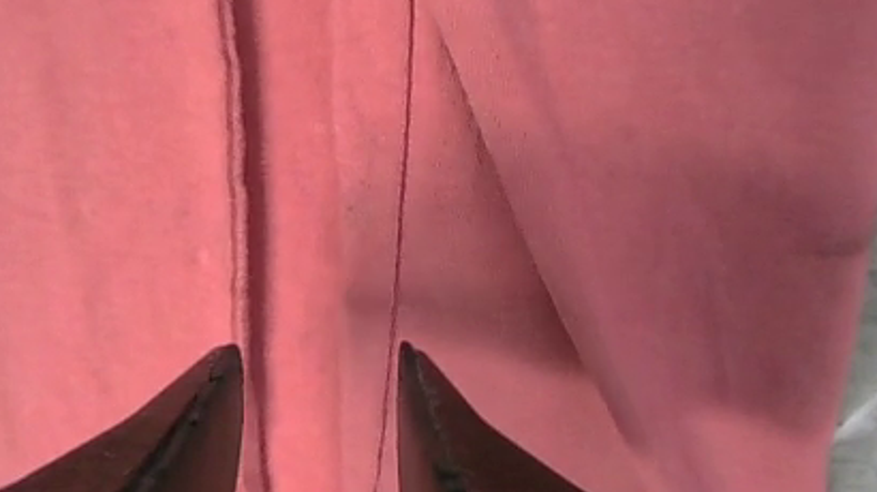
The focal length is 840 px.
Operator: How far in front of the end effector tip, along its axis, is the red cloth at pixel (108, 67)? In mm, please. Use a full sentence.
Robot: Only counting the approach direction, the red cloth at pixel (108, 67) is forward of the fingertip plane by 62 mm.
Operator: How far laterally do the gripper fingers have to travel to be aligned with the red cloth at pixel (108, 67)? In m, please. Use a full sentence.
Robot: Laterally, the red cloth at pixel (108, 67) lies away from the gripper tips by 0.045 m left.
